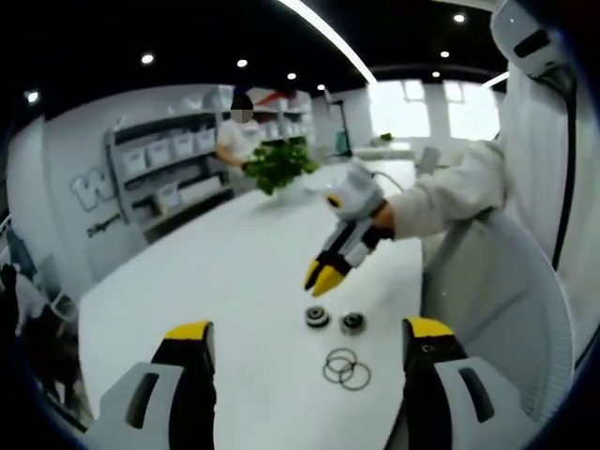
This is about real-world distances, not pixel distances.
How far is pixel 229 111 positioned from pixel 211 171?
97.5cm

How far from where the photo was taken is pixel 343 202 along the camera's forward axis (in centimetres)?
27.7

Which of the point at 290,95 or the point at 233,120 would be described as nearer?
the point at 233,120

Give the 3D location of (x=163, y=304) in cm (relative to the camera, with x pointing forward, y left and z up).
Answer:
(41.6, 38.5, -20.3)

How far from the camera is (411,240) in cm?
48.9

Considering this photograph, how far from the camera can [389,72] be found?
11.549ft

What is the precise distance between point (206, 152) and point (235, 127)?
78.7cm

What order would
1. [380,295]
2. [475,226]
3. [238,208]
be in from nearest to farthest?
[475,226], [380,295], [238,208]

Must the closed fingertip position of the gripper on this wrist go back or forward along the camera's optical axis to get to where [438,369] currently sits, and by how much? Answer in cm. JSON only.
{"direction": "back", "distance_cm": 6.6}

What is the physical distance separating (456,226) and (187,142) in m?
2.471

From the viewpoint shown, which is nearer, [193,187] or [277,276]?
[277,276]

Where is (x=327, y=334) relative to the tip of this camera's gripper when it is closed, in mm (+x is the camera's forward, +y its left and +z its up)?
(181, -34, -114)

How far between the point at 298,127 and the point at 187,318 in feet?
14.208

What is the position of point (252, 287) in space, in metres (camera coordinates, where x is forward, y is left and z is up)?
(0.445, 0.122, -0.136)

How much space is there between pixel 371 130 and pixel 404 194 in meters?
5.087

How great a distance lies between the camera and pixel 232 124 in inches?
60.63

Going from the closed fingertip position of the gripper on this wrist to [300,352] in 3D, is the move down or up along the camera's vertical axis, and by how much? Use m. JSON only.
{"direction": "down", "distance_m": 0.134}

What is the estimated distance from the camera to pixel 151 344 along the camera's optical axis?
28.6 centimetres

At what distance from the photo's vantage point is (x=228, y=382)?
0.741 feet

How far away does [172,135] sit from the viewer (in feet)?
6.873

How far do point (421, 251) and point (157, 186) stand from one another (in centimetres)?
287.0

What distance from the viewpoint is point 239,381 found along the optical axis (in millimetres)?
228

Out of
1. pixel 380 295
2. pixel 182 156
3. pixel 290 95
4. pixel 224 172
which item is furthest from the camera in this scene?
pixel 290 95

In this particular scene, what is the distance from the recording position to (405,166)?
1433 mm

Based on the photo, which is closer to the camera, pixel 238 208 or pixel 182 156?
pixel 238 208

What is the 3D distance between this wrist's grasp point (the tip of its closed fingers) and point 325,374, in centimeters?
18.7

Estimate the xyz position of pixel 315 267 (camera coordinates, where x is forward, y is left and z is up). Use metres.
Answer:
(0.300, -0.016, -0.058)
